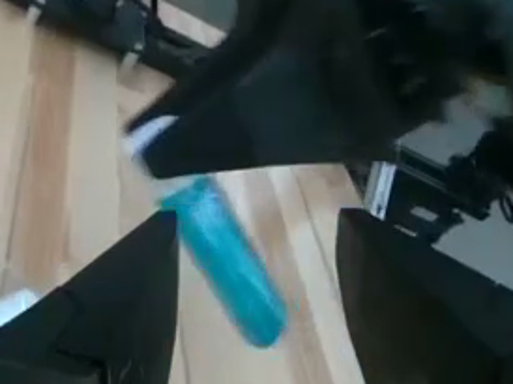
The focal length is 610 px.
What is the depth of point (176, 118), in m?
0.198
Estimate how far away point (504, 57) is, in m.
0.141
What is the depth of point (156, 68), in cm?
65.9
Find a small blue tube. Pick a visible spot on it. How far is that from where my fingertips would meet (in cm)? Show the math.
Where the fingertips would meet: at (266, 235), depth: about 11.0 cm
Small blue tube: at (229, 263), depth: about 21.0 cm
Forward = object depth - fingertip depth = 21.0 - 11.0 = 10.0 cm
Right of the fingertips: about -0.3 cm
Down from the fingertips: about 2.7 cm
Total distance = sqrt(forward^2 + right^2 + down^2) = sqrt(10.0^2 + (-0.3)^2 + 2.7^2) = 10.4 cm
